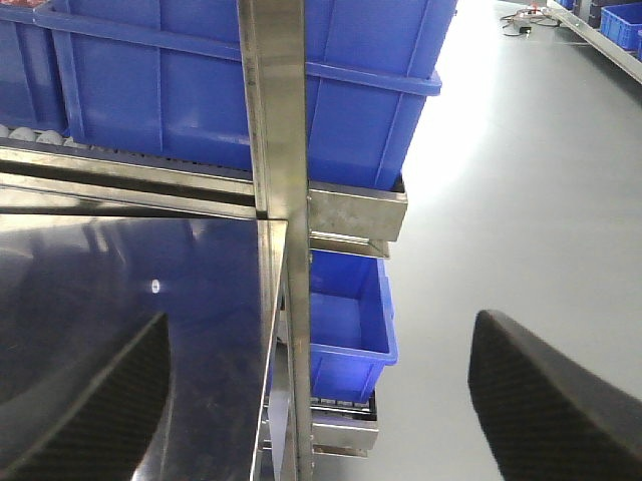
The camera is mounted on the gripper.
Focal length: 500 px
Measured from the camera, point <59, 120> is 703 mm away.
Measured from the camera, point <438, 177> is 2228 mm away.
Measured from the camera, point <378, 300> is 1098 mm away.
